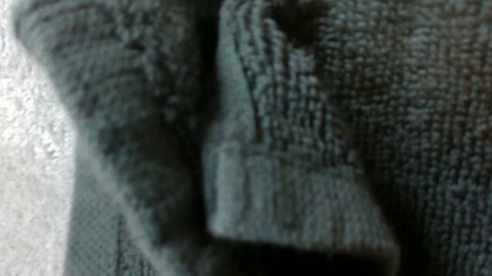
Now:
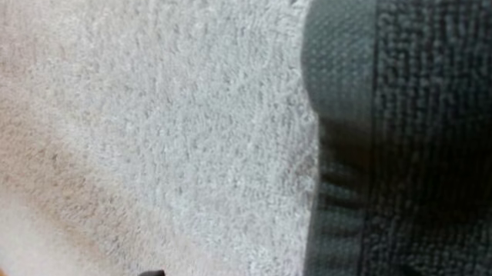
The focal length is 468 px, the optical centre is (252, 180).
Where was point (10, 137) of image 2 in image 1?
out of view
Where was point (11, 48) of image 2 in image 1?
out of view
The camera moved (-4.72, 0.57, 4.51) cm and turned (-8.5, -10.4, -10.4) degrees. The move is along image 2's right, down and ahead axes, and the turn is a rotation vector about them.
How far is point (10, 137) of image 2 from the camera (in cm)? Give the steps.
Match in image 1: out of view, so can't triangulate
Depth by eye ≈ 29.0 cm
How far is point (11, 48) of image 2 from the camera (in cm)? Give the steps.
Match in image 1: out of view, so can't triangulate
Depth by eye ≈ 26.0 cm
